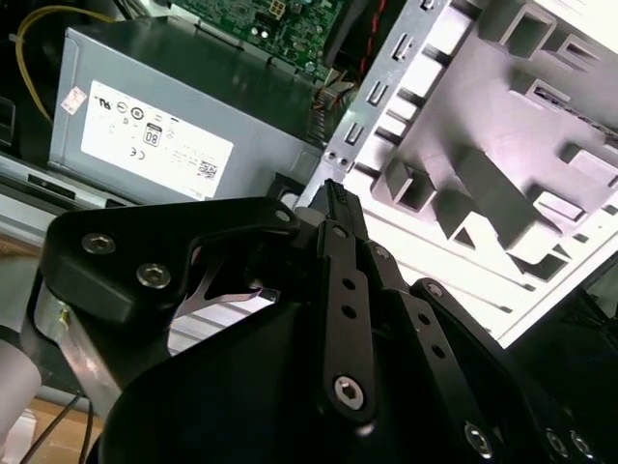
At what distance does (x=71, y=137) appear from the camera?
211 millimetres

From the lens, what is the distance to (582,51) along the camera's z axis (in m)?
0.295

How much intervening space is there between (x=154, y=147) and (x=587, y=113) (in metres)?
0.363

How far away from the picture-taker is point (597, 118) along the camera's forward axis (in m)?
0.341

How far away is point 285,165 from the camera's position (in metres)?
0.214

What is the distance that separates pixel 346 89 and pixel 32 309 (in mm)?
218

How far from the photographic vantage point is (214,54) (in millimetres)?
270

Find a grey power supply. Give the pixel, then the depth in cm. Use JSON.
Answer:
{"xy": [145, 135], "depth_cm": 20.9}

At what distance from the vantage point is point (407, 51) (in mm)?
168

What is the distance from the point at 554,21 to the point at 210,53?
0.808ft

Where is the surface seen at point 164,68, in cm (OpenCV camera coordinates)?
(-7.5, -8.4, 19.8)

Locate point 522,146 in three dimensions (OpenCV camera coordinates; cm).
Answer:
(20.1, -7.7, 35.5)

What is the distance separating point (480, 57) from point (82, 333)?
350 millimetres

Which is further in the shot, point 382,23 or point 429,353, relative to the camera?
point 382,23

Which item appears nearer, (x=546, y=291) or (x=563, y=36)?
(x=563, y=36)

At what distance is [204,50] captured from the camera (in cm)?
26.2

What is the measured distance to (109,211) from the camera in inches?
3.37

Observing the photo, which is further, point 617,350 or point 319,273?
point 617,350
